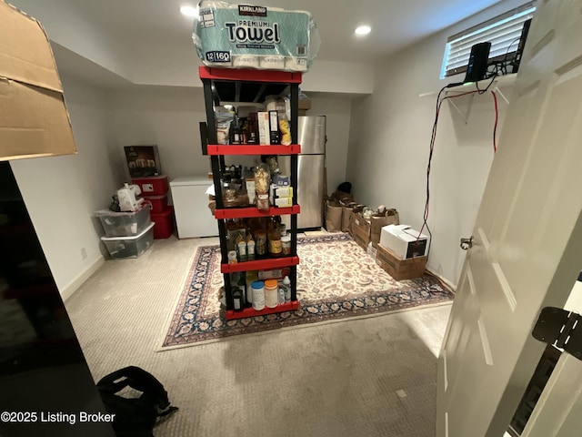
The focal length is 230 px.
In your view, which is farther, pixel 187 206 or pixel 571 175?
pixel 187 206

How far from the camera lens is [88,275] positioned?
2422mm

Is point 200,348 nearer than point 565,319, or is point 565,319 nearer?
point 565,319

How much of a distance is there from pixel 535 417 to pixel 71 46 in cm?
300

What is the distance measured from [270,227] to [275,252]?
8.9 inches

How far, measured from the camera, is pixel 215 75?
1.32 metres

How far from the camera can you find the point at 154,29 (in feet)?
7.33

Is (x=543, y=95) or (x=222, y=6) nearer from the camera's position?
(x=543, y=95)

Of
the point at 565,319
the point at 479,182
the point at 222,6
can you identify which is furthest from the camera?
the point at 479,182

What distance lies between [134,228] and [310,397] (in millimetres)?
2567

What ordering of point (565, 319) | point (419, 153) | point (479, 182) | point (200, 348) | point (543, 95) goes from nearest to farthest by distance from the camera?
1. point (565, 319)
2. point (543, 95)
3. point (200, 348)
4. point (479, 182)
5. point (419, 153)

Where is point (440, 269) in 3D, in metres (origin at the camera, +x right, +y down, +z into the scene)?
(1.54, 0.52, 2.37)

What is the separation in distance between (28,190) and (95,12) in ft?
5.02

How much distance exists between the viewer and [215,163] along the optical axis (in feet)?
4.82

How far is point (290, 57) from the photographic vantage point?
131cm

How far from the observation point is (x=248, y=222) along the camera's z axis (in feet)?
6.48

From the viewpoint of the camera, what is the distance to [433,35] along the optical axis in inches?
89.6

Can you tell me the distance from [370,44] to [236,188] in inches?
89.2

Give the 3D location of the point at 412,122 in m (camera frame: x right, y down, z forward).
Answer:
(1.38, -1.09, 2.63)

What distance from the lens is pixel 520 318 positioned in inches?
21.5

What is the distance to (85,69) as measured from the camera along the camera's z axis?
2.17 m

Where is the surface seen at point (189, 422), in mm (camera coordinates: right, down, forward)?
(-533, 1072, 1213)

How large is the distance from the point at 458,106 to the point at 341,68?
172 cm
